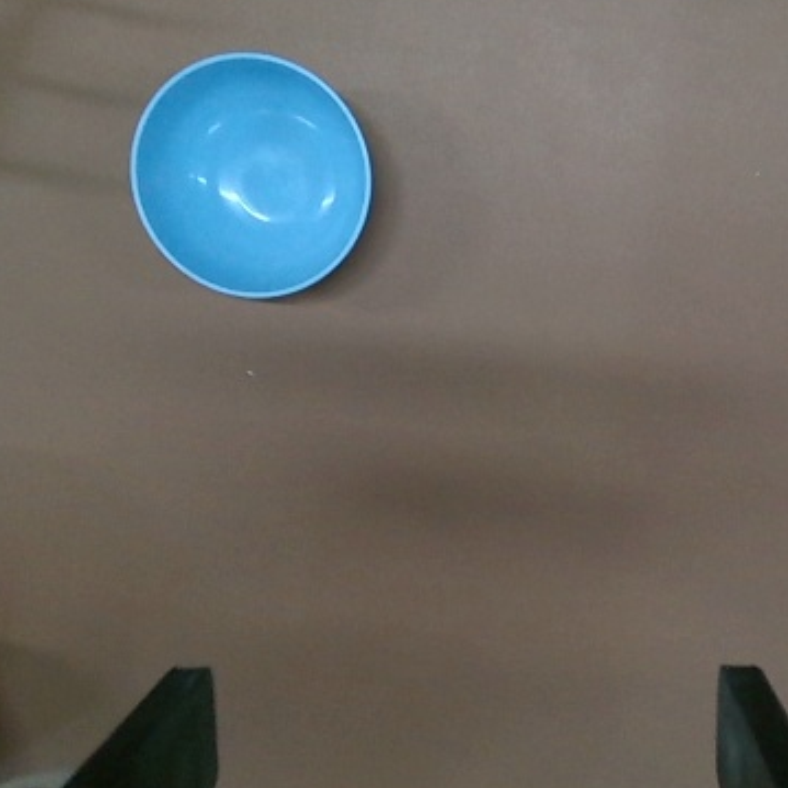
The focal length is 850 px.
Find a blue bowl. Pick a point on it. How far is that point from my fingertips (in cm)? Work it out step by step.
Where the fingertips would meet: at (469, 684), depth: about 16.4 cm
Blue bowl: at (249, 156), depth: about 50.9 cm
Ahead = object depth - fingertip depth = 50.9 - 16.4 = 34.5 cm
Right of the fingertips: about -15.4 cm
Down from the fingertips: about -18.6 cm
Straight-line distance = sqrt(ahead^2 + right^2 + down^2) = sqrt(34.5^2 + (-15.4)^2 + (-18.6)^2) = 42.1 cm
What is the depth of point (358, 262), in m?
0.535
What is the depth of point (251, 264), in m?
0.511
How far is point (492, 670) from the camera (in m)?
0.590
